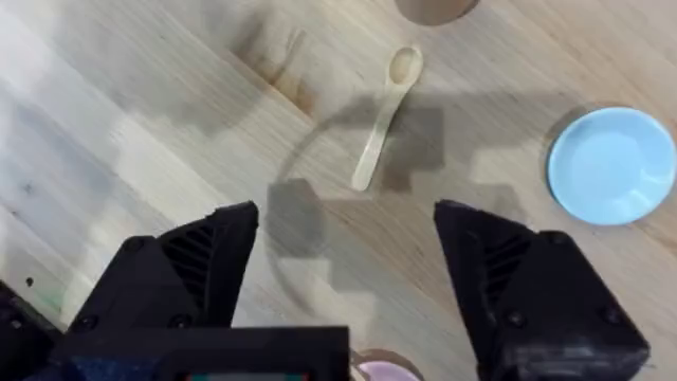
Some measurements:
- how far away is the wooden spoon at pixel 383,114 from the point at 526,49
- ~4.2 inches
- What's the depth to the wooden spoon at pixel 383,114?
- ~11.0 inches
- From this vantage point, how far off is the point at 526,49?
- ~10.4 inches
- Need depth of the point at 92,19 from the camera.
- ~11.7 inches
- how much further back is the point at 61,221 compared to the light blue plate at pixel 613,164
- ~2.5 inches
